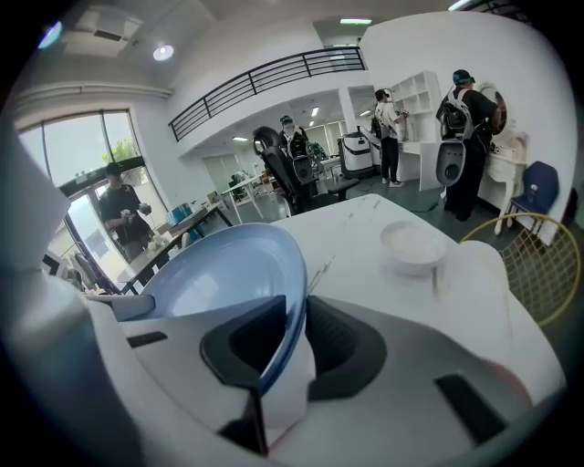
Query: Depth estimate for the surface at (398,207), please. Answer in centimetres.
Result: 31.1 centimetres.
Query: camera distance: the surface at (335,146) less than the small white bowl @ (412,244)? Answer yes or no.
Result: No
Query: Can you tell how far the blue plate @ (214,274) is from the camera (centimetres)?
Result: I'd say 18.0 centimetres.
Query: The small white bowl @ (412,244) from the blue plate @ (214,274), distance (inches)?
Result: ~11.5 inches
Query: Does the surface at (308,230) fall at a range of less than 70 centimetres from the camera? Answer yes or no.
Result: Yes
